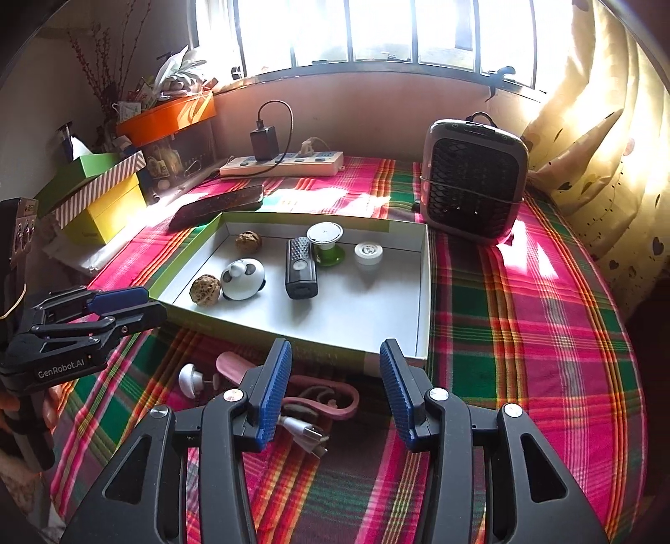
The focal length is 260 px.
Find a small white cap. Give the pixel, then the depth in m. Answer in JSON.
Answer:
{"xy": [368, 253], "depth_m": 0.233}

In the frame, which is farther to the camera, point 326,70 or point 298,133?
point 298,133

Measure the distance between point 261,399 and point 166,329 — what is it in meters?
0.194

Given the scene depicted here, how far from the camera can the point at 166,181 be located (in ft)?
1.676

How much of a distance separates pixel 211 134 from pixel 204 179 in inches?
6.46

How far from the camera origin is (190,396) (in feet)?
0.497

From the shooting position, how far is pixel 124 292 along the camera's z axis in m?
0.163

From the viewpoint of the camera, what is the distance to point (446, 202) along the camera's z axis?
25.0cm

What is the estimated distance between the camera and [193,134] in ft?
1.647

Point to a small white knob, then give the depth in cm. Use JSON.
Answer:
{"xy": [190, 380], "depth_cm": 15.1}

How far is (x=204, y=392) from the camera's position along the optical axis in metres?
0.165

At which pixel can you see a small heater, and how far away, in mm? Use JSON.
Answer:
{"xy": [473, 188], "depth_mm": 223}

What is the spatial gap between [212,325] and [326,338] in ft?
0.291

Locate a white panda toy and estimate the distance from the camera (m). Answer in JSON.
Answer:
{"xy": [242, 278], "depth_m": 0.225}

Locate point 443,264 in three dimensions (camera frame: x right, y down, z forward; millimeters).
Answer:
(113, -17, 246)

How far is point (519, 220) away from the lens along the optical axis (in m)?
0.305

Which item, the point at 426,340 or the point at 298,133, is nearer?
the point at 426,340

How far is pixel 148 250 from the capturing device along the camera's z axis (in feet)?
1.051

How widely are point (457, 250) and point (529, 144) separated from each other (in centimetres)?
34.8

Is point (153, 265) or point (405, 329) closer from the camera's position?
point (405, 329)

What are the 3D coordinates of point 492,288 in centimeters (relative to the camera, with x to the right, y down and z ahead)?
(15.6, 0.7, 21.7)
